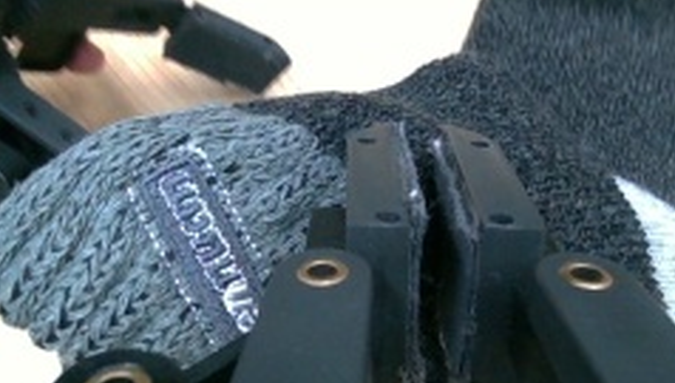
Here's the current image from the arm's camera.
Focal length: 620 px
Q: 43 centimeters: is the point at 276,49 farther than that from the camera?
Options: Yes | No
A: No
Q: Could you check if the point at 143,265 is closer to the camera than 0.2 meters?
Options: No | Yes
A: Yes
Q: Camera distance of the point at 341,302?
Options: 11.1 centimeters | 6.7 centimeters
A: 6.7 centimeters
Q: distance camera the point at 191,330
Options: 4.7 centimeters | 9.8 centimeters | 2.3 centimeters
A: 9.8 centimeters
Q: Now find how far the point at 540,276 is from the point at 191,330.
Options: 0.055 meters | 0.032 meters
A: 0.055 meters
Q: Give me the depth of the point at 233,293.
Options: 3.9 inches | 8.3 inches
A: 3.9 inches
